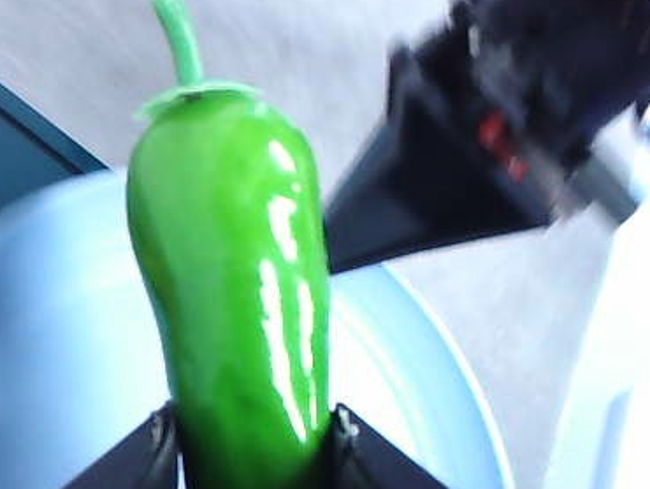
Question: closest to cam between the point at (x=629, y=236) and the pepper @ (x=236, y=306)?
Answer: The pepper @ (x=236, y=306)

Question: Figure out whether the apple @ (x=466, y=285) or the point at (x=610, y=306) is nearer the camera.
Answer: The camera can't see the apple from here.

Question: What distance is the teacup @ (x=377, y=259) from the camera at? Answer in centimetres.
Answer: I can't tell, because I don't see any teacup.

